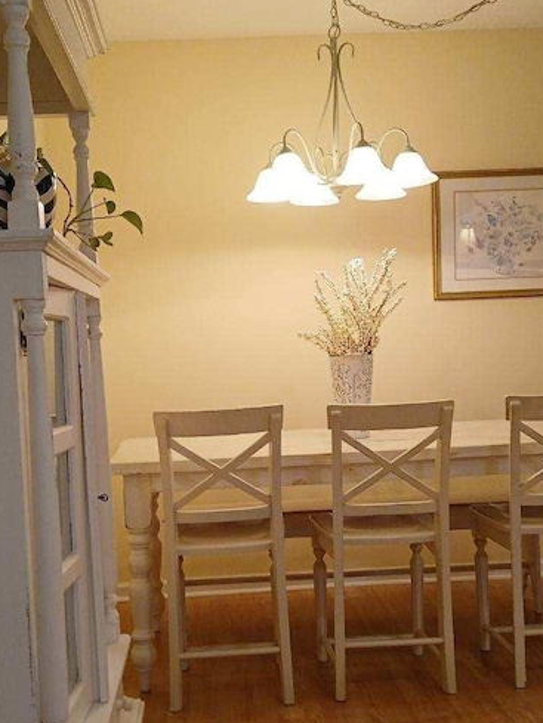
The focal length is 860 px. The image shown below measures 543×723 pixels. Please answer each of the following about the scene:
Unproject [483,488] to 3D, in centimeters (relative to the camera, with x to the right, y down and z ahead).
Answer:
(85, 51, 345)

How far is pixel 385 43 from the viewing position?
3837 millimetres

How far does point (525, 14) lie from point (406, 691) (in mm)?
2800

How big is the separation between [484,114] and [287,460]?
79.7 inches

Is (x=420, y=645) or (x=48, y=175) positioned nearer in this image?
(x=48, y=175)

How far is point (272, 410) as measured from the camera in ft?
8.31

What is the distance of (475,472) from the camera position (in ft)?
9.21

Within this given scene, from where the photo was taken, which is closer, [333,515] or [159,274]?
[333,515]

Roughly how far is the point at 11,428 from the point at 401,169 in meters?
1.97

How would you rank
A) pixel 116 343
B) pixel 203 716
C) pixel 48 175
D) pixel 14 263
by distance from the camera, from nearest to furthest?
pixel 14 263
pixel 48 175
pixel 203 716
pixel 116 343

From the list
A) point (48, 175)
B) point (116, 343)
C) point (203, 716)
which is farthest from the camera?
point (116, 343)

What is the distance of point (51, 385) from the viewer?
5.19 feet

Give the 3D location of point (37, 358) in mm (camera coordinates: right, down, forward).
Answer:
(-377, -4, 1376)

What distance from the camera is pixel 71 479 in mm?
1676

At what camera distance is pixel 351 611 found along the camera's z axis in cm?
346

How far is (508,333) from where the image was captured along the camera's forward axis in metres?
3.90

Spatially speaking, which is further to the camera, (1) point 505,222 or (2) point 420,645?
(1) point 505,222

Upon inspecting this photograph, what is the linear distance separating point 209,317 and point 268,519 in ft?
4.13

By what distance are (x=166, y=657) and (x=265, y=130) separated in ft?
7.33

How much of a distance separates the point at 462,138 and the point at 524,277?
0.68m

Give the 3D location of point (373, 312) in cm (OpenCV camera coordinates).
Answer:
(38, -18, 324)

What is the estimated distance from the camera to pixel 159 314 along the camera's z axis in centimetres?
378

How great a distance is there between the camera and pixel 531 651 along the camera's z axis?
296cm
